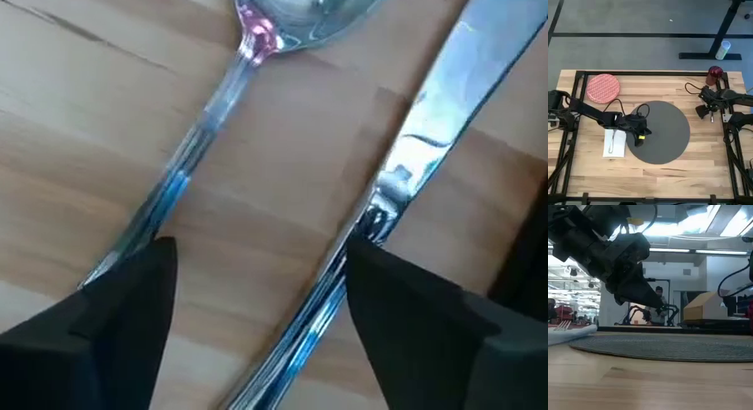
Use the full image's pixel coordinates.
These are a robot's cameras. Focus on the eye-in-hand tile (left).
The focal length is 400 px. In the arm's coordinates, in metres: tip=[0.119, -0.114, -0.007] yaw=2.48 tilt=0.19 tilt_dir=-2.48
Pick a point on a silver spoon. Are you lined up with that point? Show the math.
Silver spoon: pixel (240, 74)
Going straight down, the gripper lands at: (262, 246)
Error right in the image ~ -0.007 m
Error up in the image ~ 0.048 m
Image right, in the arm's axes = (cos(yaw), sin(yaw)) = (cos(2.48), sin(2.48)) = (-0.789, 0.614)
Image up, in the arm's axes = (-sin(yaw), cos(yaw)) = (-0.614, -0.789)
Move = error right * image right + error up * image up = -0.007 * (-0.789, 0.614) + 0.048 * (-0.614, -0.789) = (-0.024, -0.042) m
Target = tip + move = (0.119, -0.114) + (-0.024, -0.042) = (0.095, -0.156) m
Length of the move = sqrt((-0.024)**2 + (-0.042)**2) = 0.048 m
Lined up (within 0.02 m)? 0.048 >= 0.02, so no
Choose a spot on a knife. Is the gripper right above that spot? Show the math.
Knife: pixel (427, 148)
Going straight down, the gripper lands at: (262, 246)
Error right in the image ~ 0.046 m
Error up in the image ~ 0.028 m
Image right, in the arm's axes = (cos(yaw), sin(yaw)) = (cos(2.48), sin(2.48)) = (-0.789, 0.614)
Image up, in the arm's axes = (-sin(yaw), cos(yaw)) = (-0.614, -0.789)
Move = error right * image right + error up * image up = 0.046 * (-0.789, 0.614) + 0.028 * (-0.614, -0.789) = (-0.053, 0.006) m
Target = tip + move = (0.119, -0.114) + (-0.053, 0.006) = (0.066, -0.108) m
Length of the move = sqrt((-0.053)**2 + 0.006**2) = 0.053 m
Lined up (within 0.02 m)? 0.053 >= 0.02, so no
